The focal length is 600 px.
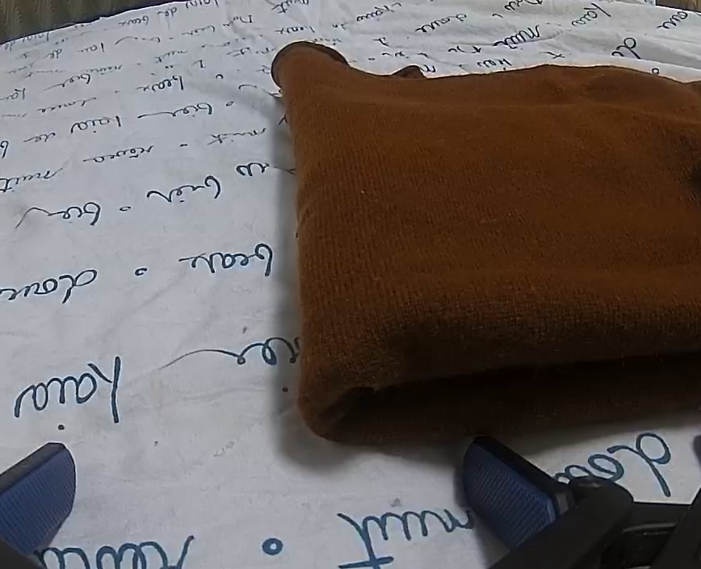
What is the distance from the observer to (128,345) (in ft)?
0.60

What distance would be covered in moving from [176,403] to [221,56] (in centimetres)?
41.6

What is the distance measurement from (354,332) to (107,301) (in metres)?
0.11

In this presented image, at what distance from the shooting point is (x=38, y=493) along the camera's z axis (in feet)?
0.36

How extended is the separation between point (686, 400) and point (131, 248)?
0.21m

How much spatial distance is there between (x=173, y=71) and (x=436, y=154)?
344 millimetres

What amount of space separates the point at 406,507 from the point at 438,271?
0.06m

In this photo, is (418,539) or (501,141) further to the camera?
(501,141)

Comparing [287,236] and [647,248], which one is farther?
[287,236]

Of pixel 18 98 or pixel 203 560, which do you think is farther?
pixel 18 98

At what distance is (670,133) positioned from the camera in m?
0.21

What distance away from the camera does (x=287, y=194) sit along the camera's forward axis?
26.6 cm

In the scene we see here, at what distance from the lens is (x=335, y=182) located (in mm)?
189

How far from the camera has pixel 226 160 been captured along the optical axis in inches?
11.98

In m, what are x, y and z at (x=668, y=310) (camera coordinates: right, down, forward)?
(0.080, 0.006, 0.136)

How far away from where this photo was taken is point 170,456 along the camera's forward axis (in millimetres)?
146

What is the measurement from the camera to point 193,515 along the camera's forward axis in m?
0.13

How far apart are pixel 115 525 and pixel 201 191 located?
0.18 m

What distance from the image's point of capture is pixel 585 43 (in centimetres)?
44.6

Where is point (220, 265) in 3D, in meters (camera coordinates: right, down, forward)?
(-0.048, -0.007, 0.221)

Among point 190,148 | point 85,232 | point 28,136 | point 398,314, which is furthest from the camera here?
point 28,136

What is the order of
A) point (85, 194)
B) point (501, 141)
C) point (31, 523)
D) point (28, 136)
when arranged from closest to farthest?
1. point (31, 523)
2. point (501, 141)
3. point (85, 194)
4. point (28, 136)

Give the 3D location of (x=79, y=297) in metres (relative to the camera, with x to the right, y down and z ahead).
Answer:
(-0.101, 0.004, 0.209)
